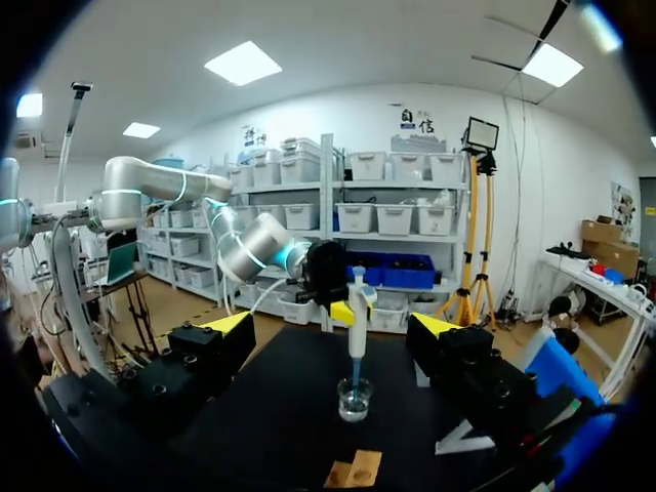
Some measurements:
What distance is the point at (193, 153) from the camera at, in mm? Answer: 2909
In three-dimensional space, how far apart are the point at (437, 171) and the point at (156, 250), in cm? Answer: 413.8
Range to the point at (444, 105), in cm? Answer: 180.1
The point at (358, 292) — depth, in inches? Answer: 10.8
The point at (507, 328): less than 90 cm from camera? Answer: No
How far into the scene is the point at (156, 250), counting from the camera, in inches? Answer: 110.8
